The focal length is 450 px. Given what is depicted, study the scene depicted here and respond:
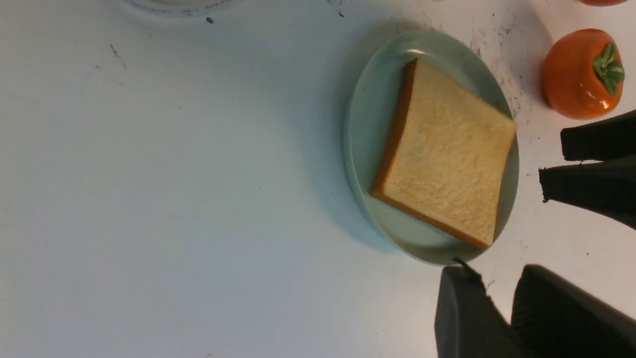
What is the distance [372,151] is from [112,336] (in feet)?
0.67

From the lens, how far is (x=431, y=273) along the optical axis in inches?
14.14

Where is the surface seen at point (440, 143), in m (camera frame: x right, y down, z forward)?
(0.094, -0.032, 0.351)

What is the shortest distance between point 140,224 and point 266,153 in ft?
0.29

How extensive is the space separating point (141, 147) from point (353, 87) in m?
0.16

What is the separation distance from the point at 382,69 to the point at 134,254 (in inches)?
8.58

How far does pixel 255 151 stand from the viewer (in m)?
0.29

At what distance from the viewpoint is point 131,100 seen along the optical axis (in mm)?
250

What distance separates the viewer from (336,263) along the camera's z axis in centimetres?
31.2

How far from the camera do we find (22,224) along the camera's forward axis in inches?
8.59

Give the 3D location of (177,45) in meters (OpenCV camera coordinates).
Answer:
(-0.085, -0.082, 0.267)

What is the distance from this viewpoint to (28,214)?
22.0cm

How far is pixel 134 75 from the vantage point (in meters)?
0.25

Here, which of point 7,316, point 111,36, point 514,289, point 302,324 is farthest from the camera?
point 302,324

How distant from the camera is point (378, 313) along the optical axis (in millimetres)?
328

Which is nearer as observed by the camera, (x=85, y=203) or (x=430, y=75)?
(x=85, y=203)

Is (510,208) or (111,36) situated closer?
(111,36)

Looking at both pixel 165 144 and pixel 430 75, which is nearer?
pixel 165 144

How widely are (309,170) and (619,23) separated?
1.676 ft

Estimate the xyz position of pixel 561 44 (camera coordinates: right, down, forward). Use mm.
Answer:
(235, -137, 440)

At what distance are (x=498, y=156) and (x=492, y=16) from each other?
0.475ft

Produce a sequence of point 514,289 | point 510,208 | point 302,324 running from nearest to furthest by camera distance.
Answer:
1. point 514,289
2. point 302,324
3. point 510,208

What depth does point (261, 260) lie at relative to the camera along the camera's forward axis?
11.14 inches
